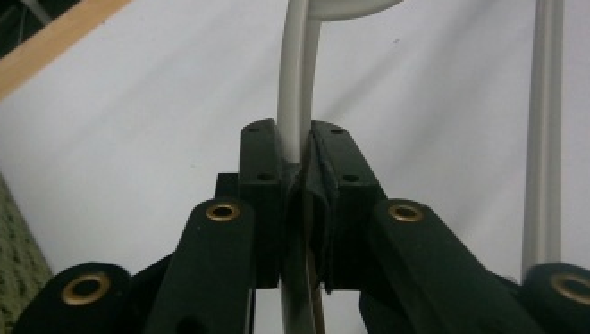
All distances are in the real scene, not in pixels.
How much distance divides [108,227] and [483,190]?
0.21 meters

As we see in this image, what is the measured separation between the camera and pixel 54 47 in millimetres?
366

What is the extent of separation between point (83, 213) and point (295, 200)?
199 millimetres

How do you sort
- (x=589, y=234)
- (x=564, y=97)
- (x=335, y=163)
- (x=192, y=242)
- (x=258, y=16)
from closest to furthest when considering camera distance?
1. (x=192, y=242)
2. (x=335, y=163)
3. (x=589, y=234)
4. (x=564, y=97)
5. (x=258, y=16)

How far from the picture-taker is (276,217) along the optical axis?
8.4cm

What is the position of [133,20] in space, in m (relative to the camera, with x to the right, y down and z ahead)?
(-0.147, -0.133, 0.341)

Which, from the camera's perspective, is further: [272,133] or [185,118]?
[185,118]

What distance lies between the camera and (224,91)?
272mm

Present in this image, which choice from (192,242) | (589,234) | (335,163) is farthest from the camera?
(589,234)

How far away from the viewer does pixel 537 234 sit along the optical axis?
0.613ft

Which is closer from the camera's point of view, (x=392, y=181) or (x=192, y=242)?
(x=192, y=242)

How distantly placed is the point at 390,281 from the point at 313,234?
27 millimetres

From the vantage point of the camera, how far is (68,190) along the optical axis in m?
0.25

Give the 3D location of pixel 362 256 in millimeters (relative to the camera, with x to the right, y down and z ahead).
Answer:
(15, 20, 87)

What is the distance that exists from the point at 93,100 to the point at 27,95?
0.07 metres

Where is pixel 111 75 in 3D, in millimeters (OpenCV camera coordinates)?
(-150, -75, 306)

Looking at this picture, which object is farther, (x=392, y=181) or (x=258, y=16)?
(x=258, y=16)

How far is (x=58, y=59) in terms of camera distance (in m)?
0.33

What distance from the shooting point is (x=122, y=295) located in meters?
0.06

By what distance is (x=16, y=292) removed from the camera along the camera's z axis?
17.8cm

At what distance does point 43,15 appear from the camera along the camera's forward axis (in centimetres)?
136.4

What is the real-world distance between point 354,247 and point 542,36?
0.23m

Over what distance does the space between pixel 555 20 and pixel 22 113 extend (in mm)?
392
